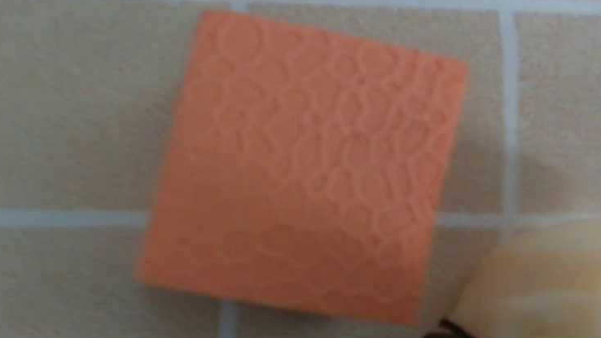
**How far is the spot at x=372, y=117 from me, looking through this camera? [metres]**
0.095 metres.

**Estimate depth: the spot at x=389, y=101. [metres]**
0.095 metres.

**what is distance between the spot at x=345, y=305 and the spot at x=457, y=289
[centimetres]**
Around 4.2 centimetres, point to point.

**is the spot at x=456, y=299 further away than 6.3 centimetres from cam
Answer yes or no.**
Yes

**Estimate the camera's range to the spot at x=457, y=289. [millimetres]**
Around 130 millimetres.

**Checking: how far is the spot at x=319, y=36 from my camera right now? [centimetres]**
That's 9.6 centimetres.

